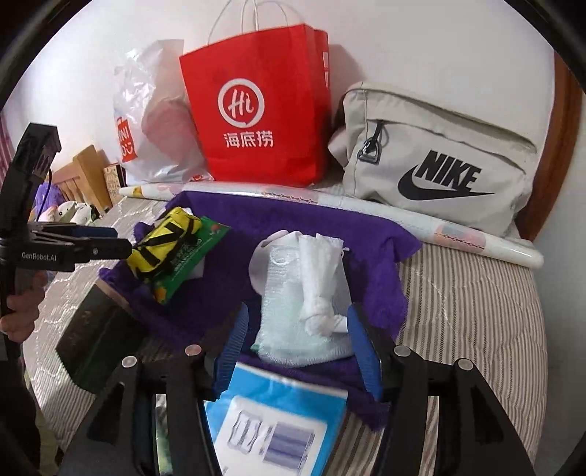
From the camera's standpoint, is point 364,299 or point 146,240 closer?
point 364,299

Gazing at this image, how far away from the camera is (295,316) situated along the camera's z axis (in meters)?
0.189

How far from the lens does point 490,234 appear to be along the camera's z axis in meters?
0.238

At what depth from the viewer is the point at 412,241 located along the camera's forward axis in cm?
24.0

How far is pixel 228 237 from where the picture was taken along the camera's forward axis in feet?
1.018

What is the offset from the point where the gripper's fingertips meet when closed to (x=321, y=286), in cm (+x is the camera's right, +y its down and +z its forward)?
(1.9, -0.6, 5.6)

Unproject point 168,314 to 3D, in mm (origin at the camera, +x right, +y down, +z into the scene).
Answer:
(-150, 76, 224)

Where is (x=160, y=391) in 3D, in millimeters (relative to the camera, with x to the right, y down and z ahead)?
(-53, 55, 62)

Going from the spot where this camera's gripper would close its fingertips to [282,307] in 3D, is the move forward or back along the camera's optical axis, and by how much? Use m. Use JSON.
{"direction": "forward", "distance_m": 0.070}

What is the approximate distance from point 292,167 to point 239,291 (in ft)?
0.723

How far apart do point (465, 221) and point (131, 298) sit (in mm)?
435

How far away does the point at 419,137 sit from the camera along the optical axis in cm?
23.8

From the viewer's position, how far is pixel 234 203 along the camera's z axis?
32.1cm

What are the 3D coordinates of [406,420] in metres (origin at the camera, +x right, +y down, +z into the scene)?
(0.030, 0.048, 0.044)

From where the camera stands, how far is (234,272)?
0.266m

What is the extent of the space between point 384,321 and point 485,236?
213mm

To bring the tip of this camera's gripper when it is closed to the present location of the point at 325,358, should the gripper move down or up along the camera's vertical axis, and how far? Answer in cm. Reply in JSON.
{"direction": "down", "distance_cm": 5.4}

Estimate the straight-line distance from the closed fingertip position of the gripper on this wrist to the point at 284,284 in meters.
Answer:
0.075

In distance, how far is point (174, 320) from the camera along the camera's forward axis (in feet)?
0.720

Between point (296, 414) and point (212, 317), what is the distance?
14.5 cm

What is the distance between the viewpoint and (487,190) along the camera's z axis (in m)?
0.220

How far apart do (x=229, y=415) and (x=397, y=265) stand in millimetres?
243

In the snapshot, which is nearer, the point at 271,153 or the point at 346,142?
the point at 346,142

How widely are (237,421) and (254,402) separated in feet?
0.062

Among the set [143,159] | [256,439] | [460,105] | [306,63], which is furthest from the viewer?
[143,159]

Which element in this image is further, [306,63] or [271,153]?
[271,153]

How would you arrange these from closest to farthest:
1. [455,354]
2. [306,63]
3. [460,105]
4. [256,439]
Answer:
[256,439]
[455,354]
[306,63]
[460,105]
